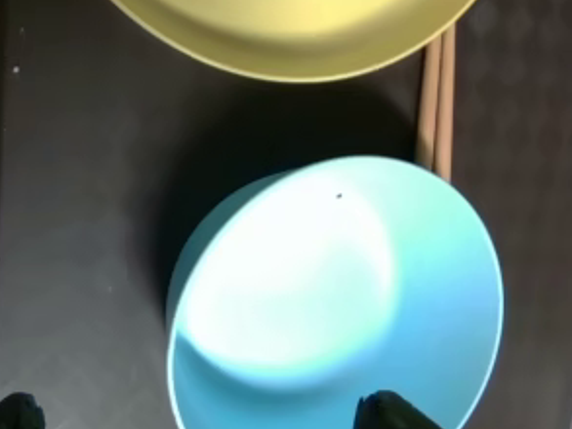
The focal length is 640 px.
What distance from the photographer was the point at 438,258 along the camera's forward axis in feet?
0.79

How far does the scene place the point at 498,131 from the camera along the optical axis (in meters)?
0.28

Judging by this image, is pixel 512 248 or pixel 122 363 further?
pixel 512 248

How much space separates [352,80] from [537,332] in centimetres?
15.2

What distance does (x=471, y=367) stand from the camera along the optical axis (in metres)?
0.23

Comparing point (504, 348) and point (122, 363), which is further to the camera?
point (504, 348)

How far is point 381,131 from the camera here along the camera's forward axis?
252 millimetres

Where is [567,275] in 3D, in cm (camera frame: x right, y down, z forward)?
(12.6, 2.8, 30.9)

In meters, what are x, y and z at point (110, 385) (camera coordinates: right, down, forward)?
(-0.064, 0.062, 0.224)

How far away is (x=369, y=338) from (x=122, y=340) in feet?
0.33

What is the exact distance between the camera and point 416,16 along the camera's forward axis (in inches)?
9.14

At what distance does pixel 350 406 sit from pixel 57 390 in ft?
0.37

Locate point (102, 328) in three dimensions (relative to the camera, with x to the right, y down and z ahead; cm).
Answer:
(-6.5, 4.1, 21.9)

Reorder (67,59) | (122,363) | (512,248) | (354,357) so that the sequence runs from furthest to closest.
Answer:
(512,248) > (354,357) > (122,363) > (67,59)

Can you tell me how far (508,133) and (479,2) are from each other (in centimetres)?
5.5

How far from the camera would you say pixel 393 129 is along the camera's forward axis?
0.833 ft

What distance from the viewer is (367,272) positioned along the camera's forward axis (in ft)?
0.85

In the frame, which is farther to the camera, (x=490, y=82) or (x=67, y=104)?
(x=490, y=82)

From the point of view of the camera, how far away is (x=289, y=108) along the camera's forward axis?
234 mm

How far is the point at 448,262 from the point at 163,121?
11.3 centimetres

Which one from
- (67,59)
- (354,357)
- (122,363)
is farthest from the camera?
(354,357)

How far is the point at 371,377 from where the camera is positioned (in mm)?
259
